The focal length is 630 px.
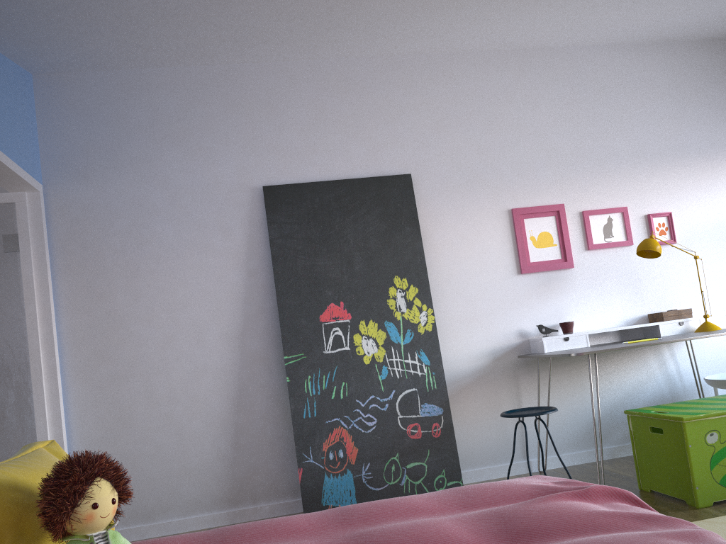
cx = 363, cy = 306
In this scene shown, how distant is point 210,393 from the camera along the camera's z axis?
3.78 meters

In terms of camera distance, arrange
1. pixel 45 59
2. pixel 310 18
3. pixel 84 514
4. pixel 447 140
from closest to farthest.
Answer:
pixel 84 514
pixel 310 18
pixel 45 59
pixel 447 140

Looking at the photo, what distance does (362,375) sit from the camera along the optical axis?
3.77 metres

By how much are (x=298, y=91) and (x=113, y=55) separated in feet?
3.64

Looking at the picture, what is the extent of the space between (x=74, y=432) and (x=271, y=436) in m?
1.13

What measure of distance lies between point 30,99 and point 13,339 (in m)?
1.42

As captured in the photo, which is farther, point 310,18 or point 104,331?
point 104,331

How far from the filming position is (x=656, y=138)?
441 centimetres

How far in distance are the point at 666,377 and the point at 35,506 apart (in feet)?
13.3

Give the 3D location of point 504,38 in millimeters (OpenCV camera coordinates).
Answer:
(897, -1701, 3982)

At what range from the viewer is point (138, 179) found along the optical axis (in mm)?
3830

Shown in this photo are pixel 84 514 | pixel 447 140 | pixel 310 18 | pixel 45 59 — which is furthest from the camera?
pixel 447 140

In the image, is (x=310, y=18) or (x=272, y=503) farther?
(x=272, y=503)

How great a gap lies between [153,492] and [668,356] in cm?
344

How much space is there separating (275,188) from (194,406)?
1428 millimetres

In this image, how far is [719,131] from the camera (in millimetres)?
4498

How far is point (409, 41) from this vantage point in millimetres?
3834

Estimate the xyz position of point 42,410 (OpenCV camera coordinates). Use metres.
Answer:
(-1.79, 0.58, 3.51)

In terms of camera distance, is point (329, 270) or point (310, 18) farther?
point (329, 270)

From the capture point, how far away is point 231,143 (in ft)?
12.9

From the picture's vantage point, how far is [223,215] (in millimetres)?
3889

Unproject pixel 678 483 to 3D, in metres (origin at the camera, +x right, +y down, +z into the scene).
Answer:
(1.50, 0.84, 2.98)

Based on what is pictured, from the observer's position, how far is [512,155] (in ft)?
13.9
